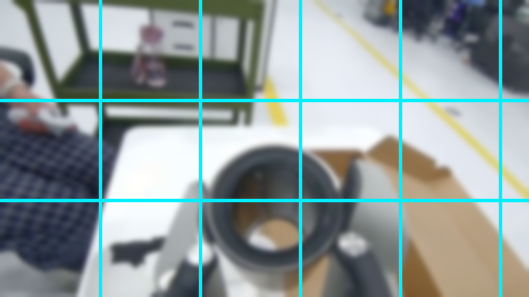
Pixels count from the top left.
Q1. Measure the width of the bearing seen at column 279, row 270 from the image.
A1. 2.0 inches.

